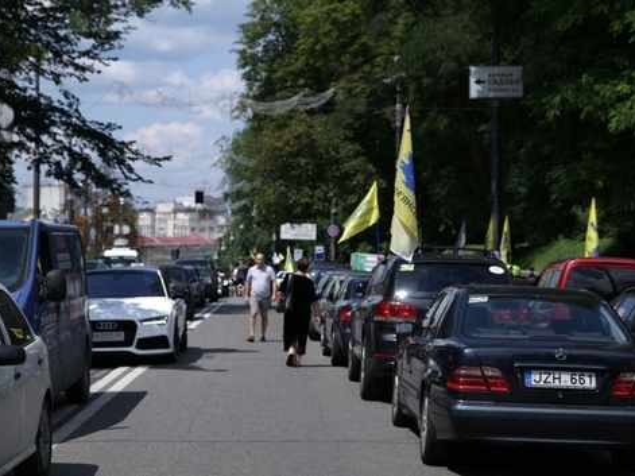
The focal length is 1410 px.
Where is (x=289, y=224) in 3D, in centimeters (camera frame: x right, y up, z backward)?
(-134, 64, -6712)

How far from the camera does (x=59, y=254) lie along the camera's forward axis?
48.3 feet

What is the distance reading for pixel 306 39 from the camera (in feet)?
203

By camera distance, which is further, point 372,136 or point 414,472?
point 372,136

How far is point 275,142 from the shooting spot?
2447 inches

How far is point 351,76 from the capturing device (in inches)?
2290

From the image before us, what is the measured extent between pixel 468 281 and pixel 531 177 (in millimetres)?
23394

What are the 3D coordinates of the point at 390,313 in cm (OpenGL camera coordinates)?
(80, -83, -1556)

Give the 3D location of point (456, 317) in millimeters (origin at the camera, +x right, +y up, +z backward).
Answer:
(1067, -611, -10844)

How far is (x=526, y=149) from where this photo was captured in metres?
38.8

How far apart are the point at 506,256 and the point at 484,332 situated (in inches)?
1053

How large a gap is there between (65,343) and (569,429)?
20.1ft

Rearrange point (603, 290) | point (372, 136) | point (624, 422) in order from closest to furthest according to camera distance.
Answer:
point (624, 422)
point (603, 290)
point (372, 136)

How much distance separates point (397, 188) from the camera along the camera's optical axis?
21180 millimetres

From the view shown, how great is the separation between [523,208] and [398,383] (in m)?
28.5

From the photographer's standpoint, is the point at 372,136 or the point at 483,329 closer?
the point at 483,329

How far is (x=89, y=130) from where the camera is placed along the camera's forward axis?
43.1 m

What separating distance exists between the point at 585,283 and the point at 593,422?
397 inches

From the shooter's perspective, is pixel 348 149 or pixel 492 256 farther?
pixel 348 149

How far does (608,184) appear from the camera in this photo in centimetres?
3495

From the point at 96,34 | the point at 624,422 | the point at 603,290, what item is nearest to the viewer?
the point at 624,422

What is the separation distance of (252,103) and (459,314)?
50928 millimetres

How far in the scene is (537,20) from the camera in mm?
37209
